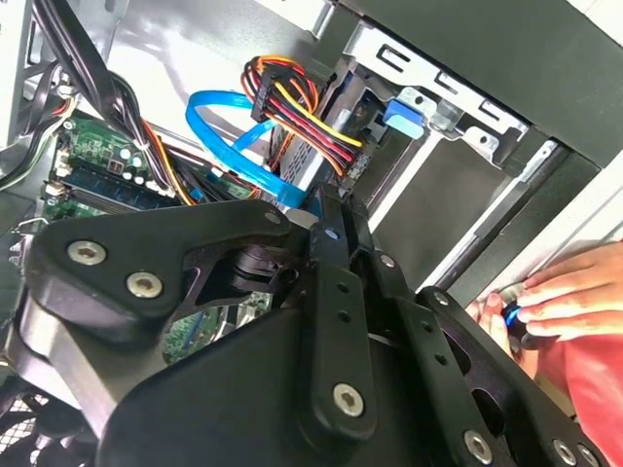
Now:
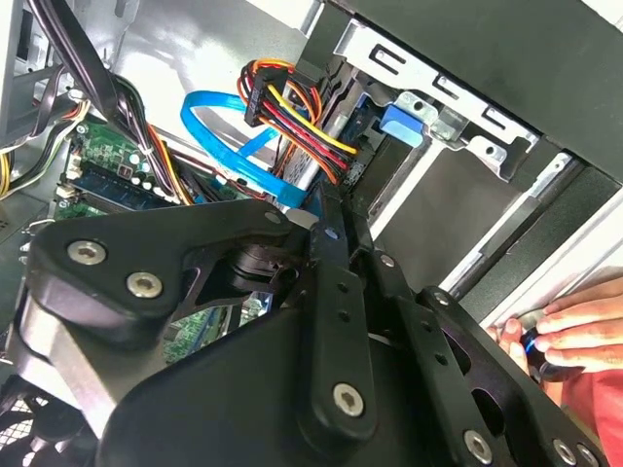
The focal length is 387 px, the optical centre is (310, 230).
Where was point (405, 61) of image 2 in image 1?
[409, 60]
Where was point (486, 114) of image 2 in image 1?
[482, 107]
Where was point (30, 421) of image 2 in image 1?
[32, 420]
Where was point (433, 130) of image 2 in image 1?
[431, 122]
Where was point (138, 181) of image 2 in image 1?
[130, 176]
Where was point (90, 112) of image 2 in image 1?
[77, 108]
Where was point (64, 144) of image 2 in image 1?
[51, 141]
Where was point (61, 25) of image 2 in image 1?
[62, 23]
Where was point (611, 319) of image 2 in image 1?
[586, 289]
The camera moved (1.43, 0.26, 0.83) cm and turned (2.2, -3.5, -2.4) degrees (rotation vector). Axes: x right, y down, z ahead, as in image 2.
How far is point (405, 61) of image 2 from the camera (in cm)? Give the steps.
Same point in image 1: (409, 60)
Lens distortion: small
Without the rotation = (409, 60) rotated by (-2.2, 3.5, 2.4) degrees = (440, 79)
Shift in x = 440 - 405 = 35 px
Pixels from centre = 440 - 310 = 130 px
Depth = (focal length * move right - pixels from centre * move ahead) / shift = (387 * 1.43 - 130 * 0.83) / 35 = (553.41 - 107.9) / 35 = 445.51 / 35 = 12.7 cm
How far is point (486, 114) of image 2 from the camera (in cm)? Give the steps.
Same point in image 1: (482, 107)
Lens distortion: small
Without the rotation = (482, 107) rotated by (-2.2, 3.5, 2.4) degrees = (514, 128)
Shift in x = 514 - 486 = 28 px
Pixels from centre = 514 - 310 = 204 px
Depth = (focal length * move right - pixels from centre * move ahead) / shift = (387 * 1.43 - 204 * 0.83) / 28 = (553.41 - 169.32) / 28 = 384.09 / 28 = 13.7 cm
